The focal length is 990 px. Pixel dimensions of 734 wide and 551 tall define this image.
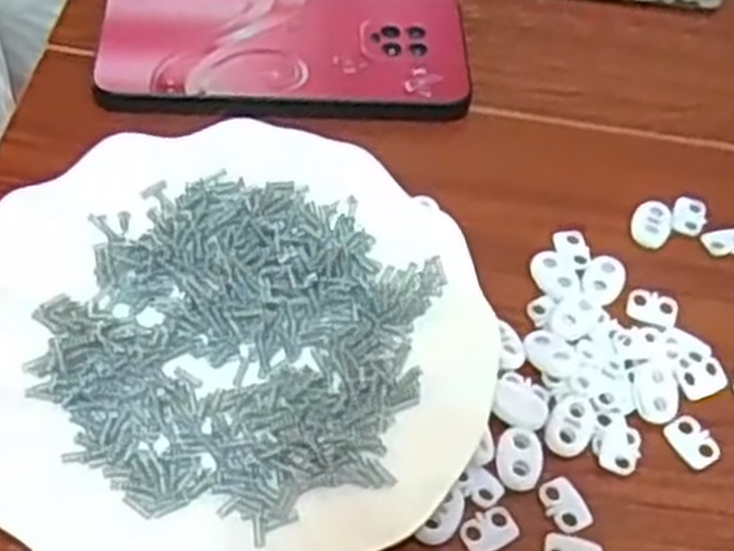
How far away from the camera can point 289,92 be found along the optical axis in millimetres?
427

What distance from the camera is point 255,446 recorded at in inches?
12.84

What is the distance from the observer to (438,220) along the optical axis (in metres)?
0.373

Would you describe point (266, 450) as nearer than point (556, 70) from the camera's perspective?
Yes

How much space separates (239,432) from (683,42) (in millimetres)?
302

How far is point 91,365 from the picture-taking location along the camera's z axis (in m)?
0.338

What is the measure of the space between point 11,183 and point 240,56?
11.4cm

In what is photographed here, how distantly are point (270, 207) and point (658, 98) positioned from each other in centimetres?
19.7

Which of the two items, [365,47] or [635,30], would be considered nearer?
[365,47]

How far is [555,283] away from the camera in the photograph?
382 millimetres

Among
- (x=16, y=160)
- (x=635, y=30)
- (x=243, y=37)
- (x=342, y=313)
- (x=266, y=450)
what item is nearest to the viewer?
(x=266, y=450)

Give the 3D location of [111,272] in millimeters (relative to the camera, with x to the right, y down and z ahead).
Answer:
(-95, -1, 362)

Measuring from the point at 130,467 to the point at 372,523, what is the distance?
0.080 metres

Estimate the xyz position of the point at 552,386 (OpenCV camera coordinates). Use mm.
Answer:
(66, 40, 356)

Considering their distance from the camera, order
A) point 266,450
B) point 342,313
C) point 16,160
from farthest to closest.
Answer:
point 16,160 > point 342,313 > point 266,450

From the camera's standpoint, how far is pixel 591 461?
1.118 feet

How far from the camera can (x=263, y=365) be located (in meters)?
0.349

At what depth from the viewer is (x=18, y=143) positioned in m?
0.412

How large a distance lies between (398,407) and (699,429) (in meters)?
0.108

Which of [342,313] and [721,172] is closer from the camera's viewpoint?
[342,313]

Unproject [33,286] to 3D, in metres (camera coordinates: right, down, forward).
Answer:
(-0.121, 0.004, 0.351)

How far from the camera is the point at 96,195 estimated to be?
0.372m
